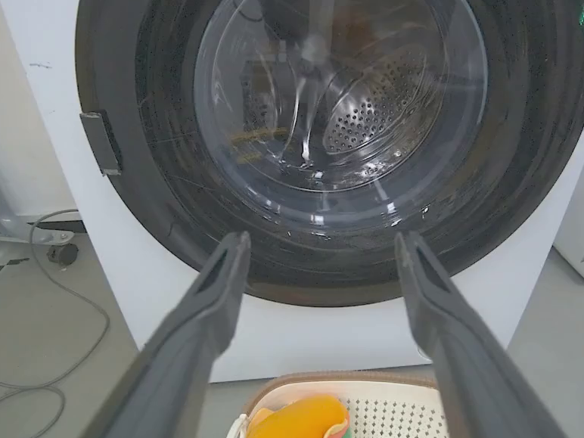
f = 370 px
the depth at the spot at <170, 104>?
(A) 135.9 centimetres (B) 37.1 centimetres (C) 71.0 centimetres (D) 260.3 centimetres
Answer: B
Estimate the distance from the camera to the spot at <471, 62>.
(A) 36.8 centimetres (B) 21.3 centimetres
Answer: A
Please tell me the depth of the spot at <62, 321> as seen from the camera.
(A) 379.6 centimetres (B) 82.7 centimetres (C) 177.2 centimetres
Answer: B
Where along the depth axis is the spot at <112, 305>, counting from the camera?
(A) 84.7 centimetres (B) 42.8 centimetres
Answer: A
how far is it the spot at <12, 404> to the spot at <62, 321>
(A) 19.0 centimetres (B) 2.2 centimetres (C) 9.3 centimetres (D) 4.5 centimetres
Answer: A
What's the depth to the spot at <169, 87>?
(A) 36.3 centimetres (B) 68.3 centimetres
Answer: A
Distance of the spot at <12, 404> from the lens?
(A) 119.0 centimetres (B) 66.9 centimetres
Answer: B
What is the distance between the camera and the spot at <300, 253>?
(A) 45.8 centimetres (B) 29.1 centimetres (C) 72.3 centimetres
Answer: A
